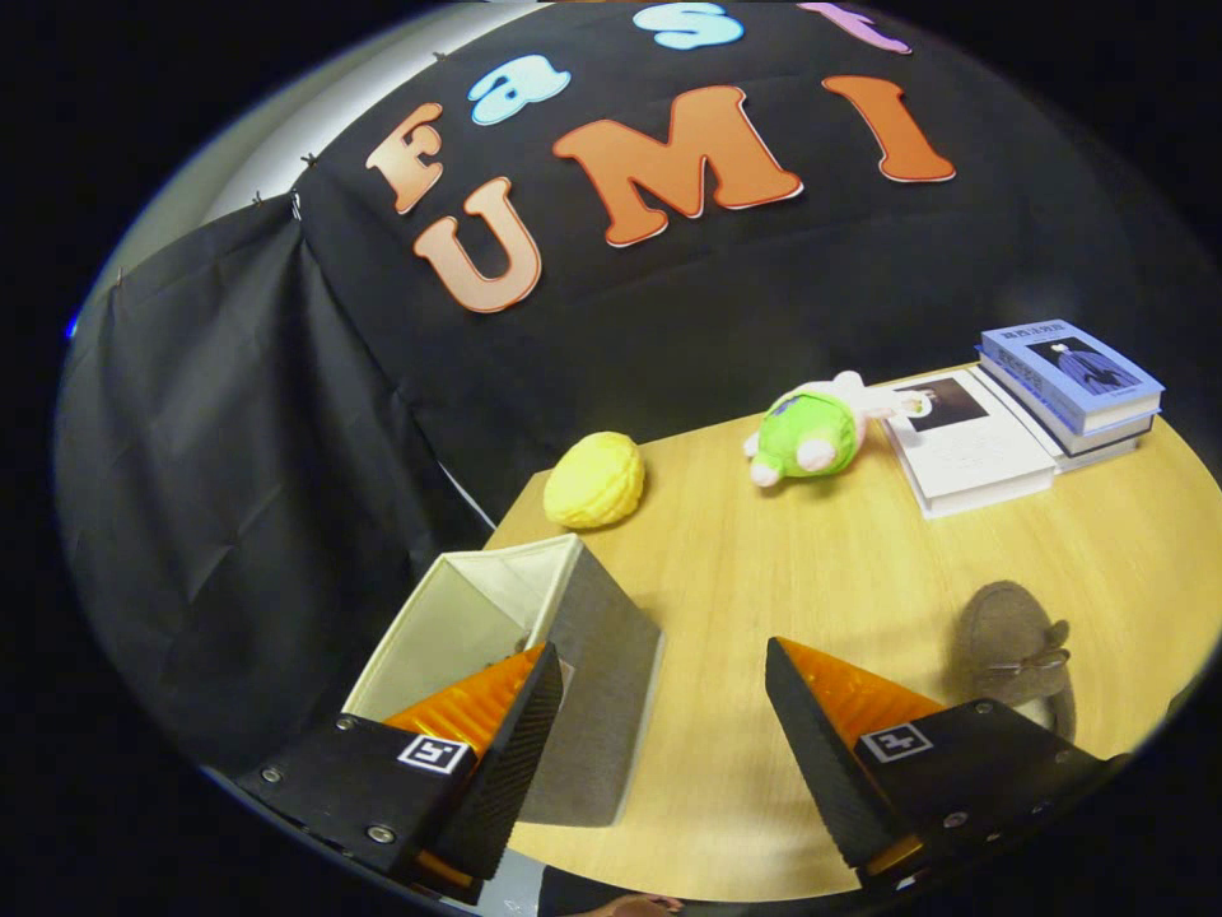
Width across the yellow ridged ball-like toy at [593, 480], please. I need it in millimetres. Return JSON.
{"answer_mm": 148}
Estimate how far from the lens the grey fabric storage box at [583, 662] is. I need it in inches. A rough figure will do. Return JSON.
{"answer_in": 11}
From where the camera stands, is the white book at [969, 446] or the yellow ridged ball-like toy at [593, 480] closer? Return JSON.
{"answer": "white book"}
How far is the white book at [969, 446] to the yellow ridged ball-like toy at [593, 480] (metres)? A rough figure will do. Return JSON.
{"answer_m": 0.49}
